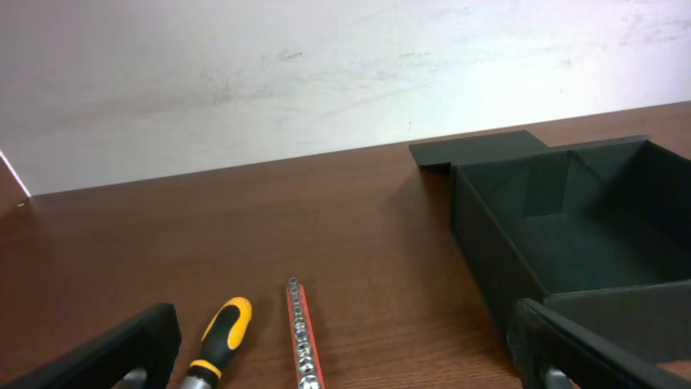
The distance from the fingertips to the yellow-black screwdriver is 0.21 metres.
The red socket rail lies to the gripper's left.
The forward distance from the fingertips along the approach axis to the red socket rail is 0.11 metres.
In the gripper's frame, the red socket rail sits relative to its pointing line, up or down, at 0.14 metres down.
